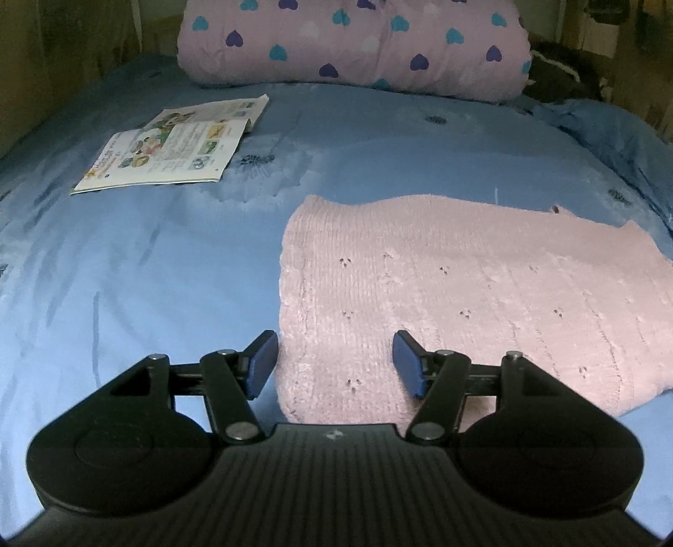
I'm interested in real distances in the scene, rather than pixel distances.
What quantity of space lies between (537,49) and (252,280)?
137.0cm

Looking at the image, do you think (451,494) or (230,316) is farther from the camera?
(230,316)

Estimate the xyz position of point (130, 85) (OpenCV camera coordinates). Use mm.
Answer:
(-718, -627, 790)

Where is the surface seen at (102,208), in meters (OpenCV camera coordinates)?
(-0.297, -0.073, 0.316)

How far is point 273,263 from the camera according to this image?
0.255 meters

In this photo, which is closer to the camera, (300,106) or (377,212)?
(377,212)

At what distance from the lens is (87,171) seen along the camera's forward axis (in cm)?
37.5

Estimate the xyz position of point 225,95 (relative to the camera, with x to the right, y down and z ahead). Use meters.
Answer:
(-0.263, -0.403, 0.638)

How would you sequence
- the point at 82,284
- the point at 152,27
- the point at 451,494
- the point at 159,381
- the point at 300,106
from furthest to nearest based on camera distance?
1. the point at 152,27
2. the point at 300,106
3. the point at 82,284
4. the point at 159,381
5. the point at 451,494

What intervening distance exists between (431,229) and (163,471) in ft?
0.841

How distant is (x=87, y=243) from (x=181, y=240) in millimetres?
129

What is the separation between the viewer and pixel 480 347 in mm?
171

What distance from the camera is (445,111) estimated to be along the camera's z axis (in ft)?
1.941

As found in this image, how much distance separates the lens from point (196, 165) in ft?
1.215

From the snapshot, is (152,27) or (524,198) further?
(152,27)

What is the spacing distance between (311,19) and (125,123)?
0.476 meters

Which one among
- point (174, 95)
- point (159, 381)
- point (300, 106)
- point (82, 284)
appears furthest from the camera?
point (174, 95)

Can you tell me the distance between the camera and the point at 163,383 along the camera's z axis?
76mm

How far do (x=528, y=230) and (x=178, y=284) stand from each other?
32.7 cm

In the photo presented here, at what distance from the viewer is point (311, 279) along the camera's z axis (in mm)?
213

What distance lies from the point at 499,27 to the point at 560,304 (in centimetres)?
70.4

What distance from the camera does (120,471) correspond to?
0.129 ft

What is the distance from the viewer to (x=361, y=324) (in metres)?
0.186
